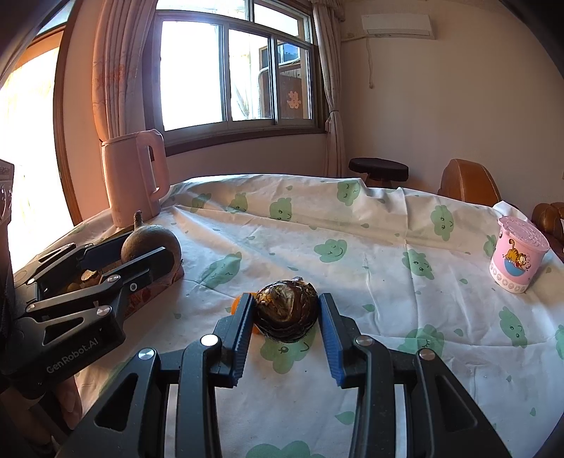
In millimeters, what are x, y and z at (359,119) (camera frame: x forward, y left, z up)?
(2079, -859, 1402)

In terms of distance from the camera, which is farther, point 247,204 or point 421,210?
point 247,204

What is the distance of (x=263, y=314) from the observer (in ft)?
0.34

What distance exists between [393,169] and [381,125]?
0.72 meters

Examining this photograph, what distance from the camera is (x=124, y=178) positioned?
37.4 centimetres

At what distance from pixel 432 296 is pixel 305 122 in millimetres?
2178

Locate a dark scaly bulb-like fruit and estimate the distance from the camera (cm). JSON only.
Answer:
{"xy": [286, 310], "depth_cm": 10.4}

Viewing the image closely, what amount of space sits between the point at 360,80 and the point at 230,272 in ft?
8.56

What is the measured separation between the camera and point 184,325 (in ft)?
0.62

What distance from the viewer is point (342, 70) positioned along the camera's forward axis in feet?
6.14

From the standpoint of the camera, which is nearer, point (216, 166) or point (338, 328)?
point (338, 328)

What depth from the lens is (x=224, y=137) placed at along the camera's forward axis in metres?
1.31

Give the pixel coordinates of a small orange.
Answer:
[235, 303]

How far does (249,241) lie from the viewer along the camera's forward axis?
1.064ft

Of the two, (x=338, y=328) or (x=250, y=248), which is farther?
(x=250, y=248)

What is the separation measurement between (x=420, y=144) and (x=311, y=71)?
1387 millimetres

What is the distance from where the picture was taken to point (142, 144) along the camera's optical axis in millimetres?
365

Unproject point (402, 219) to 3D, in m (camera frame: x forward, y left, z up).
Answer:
(0.309, -0.189, 0.038)

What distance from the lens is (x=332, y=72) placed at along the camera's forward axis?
5.468 feet
